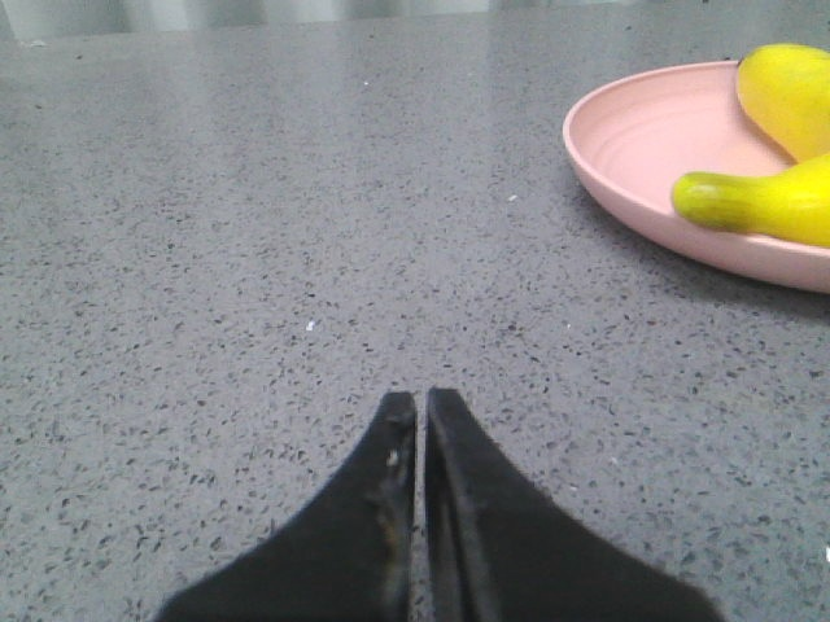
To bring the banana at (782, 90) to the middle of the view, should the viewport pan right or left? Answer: right
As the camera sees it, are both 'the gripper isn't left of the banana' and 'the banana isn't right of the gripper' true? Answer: no
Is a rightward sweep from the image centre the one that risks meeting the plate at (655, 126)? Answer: yes
